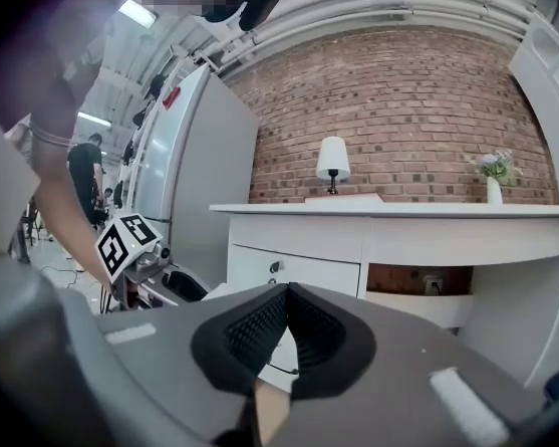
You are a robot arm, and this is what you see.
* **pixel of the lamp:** 332,166
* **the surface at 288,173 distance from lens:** 93.0 centimeters.
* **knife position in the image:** Not visible.
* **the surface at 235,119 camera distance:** 79.9 centimeters.
